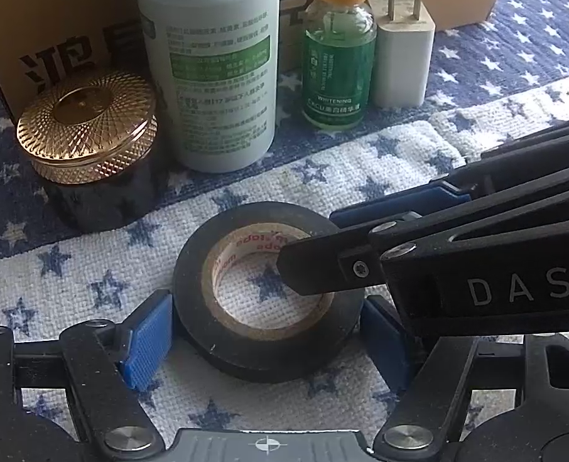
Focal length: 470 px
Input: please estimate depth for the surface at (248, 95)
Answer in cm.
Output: 17.3 cm
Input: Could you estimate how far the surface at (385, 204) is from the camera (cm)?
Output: 15.9 cm
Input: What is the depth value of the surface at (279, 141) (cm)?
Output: 21.8 cm
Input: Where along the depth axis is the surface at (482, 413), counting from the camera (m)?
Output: 0.149 m
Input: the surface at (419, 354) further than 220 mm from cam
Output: No
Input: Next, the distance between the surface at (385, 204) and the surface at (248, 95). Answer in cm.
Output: 6.6 cm
